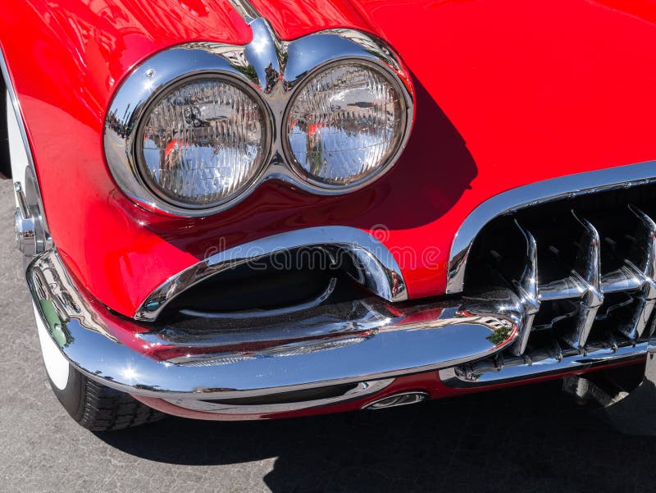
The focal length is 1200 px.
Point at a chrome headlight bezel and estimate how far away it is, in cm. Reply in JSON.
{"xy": [261, 88], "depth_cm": 124.8}
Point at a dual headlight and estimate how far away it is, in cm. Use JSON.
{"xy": [248, 135], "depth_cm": 127.7}
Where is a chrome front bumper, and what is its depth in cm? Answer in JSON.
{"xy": [272, 348], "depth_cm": 134.7}
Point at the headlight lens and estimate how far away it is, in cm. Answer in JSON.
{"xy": [201, 142], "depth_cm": 125.9}
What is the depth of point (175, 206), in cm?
127.8
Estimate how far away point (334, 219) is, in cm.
136.2
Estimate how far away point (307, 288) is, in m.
1.423
